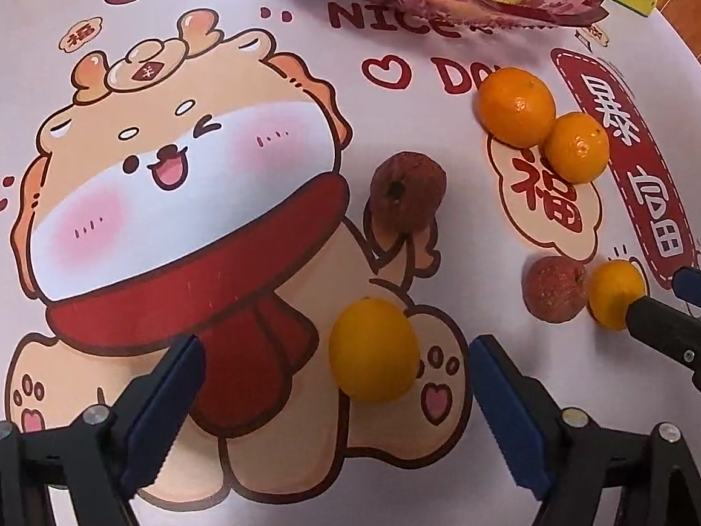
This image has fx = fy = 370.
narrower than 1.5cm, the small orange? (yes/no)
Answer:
No.
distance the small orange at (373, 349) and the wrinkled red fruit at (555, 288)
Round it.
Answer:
The straight-line distance between the small orange and the wrinkled red fruit is 8cm.
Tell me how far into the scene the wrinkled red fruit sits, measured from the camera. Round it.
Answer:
The z-distance from the camera to the wrinkled red fruit is 13cm.
